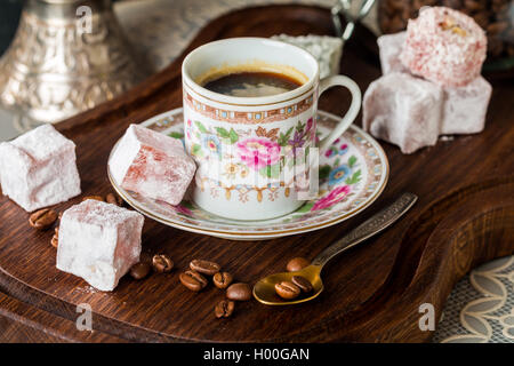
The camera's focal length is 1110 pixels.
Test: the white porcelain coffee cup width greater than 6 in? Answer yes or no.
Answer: no
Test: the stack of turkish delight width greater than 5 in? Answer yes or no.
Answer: no
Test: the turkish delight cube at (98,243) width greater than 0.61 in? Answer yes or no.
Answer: yes
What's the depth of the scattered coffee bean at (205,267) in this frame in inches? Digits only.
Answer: 17.3
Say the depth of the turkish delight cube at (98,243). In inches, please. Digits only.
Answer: 16.9
